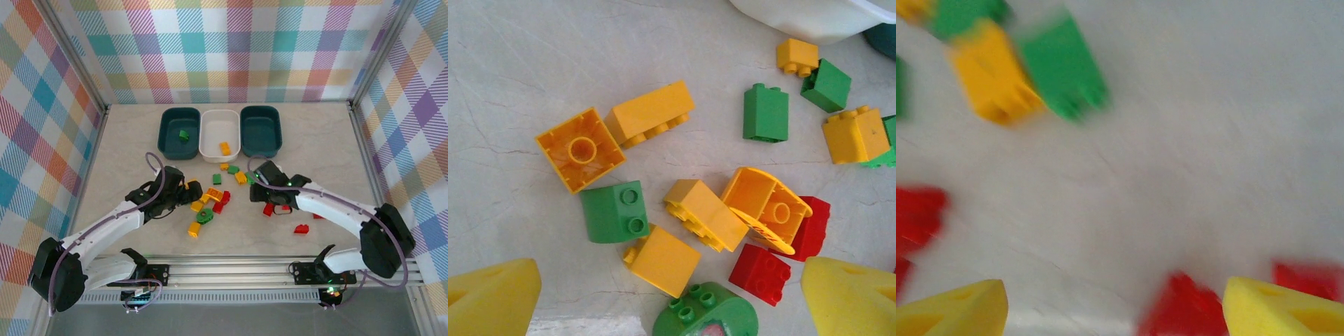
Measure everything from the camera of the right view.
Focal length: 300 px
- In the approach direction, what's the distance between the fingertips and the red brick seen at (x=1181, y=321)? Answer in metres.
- 0.031m.
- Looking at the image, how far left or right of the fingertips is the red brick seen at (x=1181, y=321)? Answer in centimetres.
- 3.3cm to the right.
